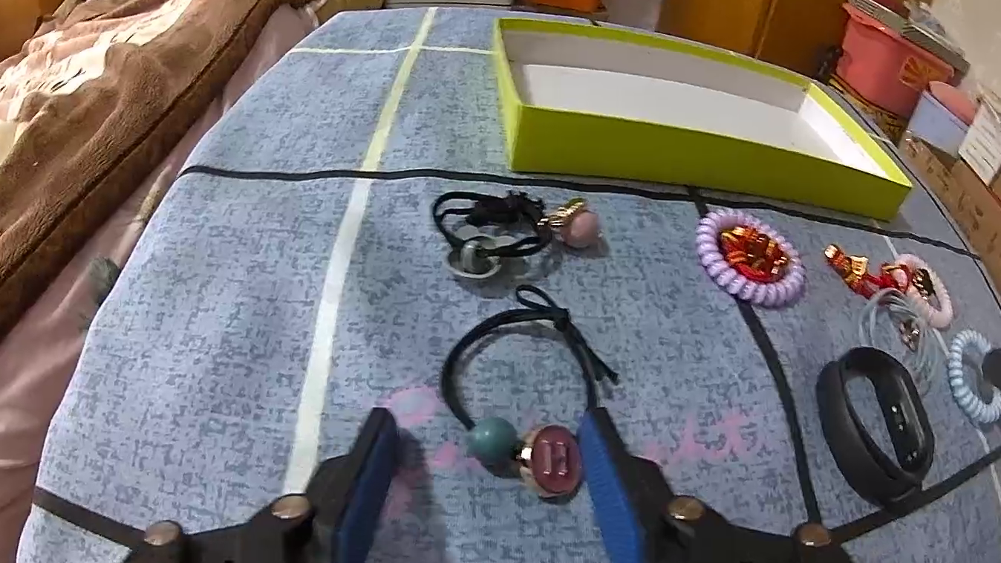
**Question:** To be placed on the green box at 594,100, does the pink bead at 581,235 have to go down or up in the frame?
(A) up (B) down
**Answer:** A

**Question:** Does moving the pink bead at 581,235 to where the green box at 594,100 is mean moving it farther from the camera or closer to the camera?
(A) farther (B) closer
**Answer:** A

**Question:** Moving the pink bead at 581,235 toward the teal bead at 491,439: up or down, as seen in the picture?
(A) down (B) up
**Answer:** A

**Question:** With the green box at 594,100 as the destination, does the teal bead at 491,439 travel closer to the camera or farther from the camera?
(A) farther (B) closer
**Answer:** A

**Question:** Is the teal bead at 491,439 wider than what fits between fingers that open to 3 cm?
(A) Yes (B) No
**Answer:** B

